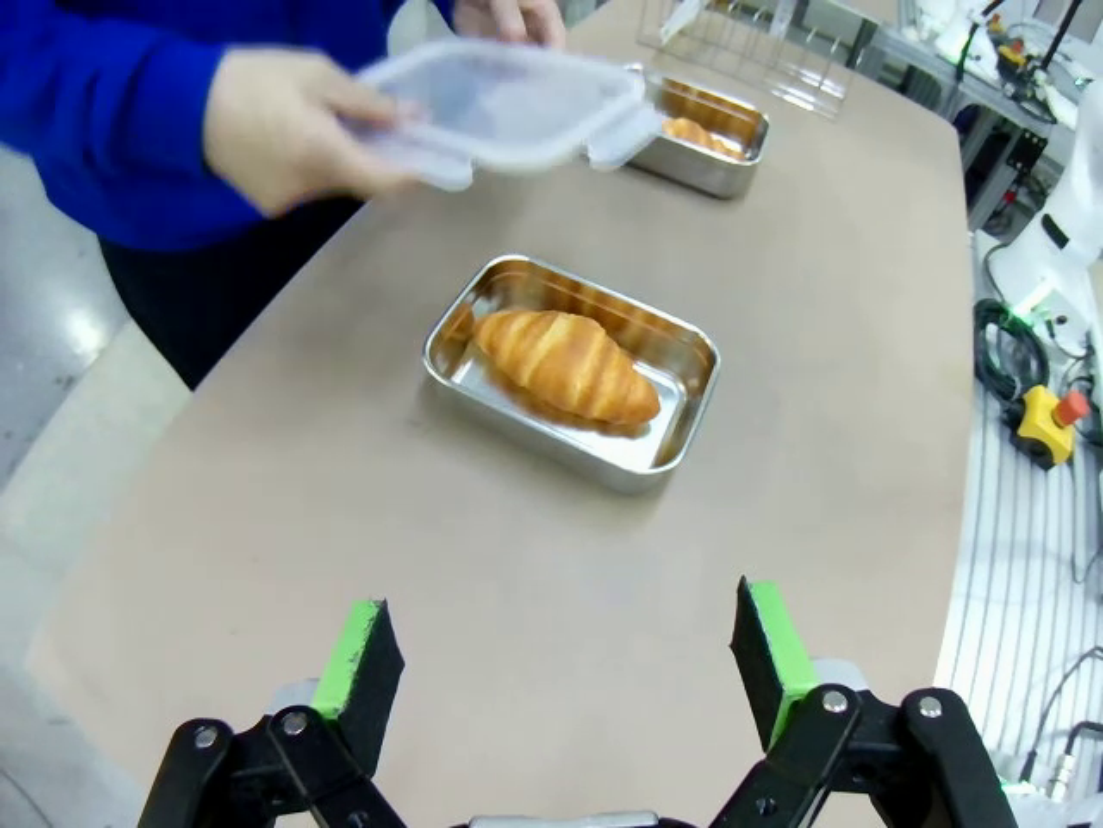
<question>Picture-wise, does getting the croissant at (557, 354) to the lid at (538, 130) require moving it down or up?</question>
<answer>Up.</answer>
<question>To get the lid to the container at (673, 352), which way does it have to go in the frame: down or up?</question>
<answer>Down.</answer>
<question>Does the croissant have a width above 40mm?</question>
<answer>Yes.</answer>
